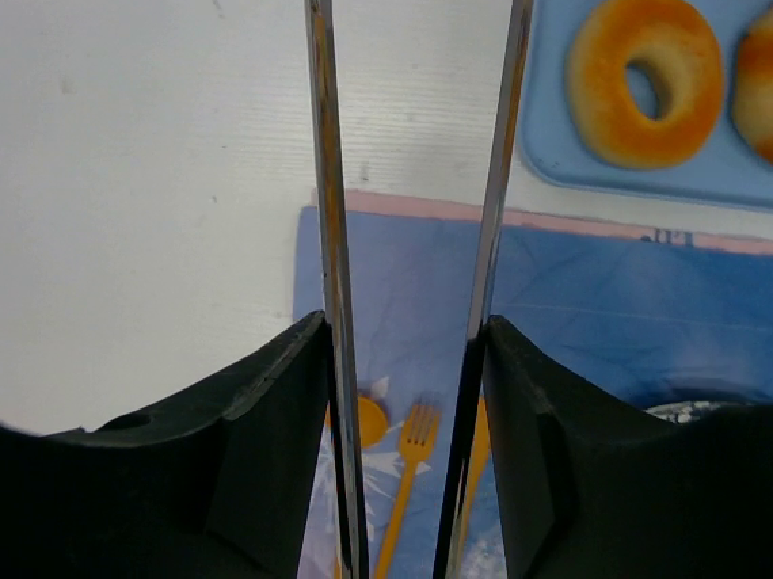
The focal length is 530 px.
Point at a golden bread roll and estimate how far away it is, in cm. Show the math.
Position in the image: (643, 29)
Endpoints: (567, 78), (723, 78)
Apparent size = 723 - 567 = 156 px
Physical size ~ 8.2 cm
Distance = focal length * physical size / apparent size = 530 * 8.2 / 156 = 27.9 cm
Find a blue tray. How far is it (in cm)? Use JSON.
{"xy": [727, 175], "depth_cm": 32.0}
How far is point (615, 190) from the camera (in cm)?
32.2
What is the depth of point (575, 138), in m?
0.32
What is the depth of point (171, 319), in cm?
34.8
